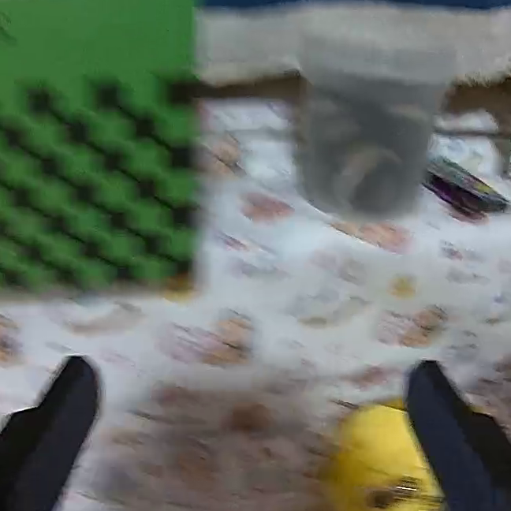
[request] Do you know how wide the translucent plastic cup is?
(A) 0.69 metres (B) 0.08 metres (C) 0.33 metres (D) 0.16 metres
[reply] B
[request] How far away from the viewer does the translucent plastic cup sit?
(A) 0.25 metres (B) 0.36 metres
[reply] A
